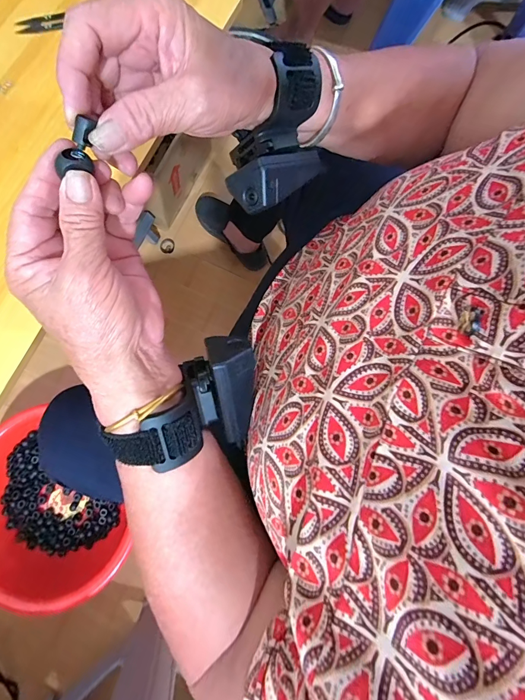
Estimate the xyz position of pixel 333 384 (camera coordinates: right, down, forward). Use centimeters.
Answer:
(3.3, 1.3, 18.6)

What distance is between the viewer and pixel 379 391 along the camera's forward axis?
174 mm

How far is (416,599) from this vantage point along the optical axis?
5.37 inches

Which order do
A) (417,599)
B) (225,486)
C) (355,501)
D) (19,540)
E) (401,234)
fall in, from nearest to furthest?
(417,599), (355,501), (401,234), (225,486), (19,540)

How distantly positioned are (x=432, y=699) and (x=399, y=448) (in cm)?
6.9

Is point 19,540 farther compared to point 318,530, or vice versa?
point 19,540

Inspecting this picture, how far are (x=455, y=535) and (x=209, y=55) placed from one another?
21.3cm

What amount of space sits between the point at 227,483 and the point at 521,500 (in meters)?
0.16

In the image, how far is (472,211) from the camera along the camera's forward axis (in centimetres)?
17.3

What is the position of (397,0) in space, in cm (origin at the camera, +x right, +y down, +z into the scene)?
(27.5, -72.3, 63.8)

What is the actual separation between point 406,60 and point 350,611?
0.994ft

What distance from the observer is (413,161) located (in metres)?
0.28

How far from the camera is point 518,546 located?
0.416ft

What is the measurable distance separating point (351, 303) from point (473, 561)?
11.3cm

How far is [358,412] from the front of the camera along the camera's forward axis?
17.7 centimetres

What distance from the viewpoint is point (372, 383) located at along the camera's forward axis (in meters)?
0.18

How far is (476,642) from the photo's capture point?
128 mm

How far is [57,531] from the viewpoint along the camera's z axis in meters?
0.71

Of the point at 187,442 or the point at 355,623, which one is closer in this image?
the point at 355,623

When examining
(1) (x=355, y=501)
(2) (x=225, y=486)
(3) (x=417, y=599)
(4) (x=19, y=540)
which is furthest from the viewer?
(4) (x=19, y=540)

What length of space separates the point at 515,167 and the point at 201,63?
0.15 meters

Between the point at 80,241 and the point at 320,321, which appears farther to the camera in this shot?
the point at 320,321

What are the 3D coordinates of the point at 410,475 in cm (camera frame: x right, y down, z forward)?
(5.4, 4.4, 15.5)
